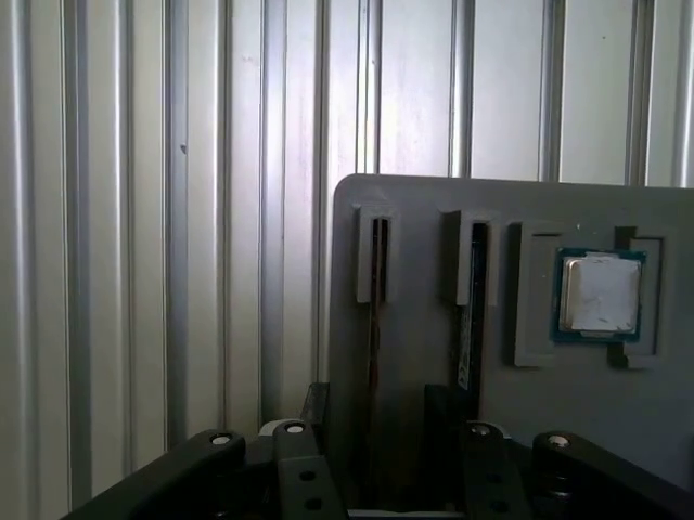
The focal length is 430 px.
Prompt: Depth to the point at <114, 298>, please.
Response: 17.7 cm

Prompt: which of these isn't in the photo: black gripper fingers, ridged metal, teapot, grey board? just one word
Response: teapot

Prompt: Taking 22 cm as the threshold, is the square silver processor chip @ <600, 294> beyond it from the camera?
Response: No

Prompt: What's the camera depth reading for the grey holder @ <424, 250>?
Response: 17.3 cm

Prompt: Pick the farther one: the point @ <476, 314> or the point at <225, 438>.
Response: The point @ <476, 314>

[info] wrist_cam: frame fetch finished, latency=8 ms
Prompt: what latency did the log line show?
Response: 8 ms

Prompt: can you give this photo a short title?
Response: processor on a grey board

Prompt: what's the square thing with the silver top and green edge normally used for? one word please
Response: computing

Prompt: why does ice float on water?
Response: ice is less dense than liquid water, so it floats.

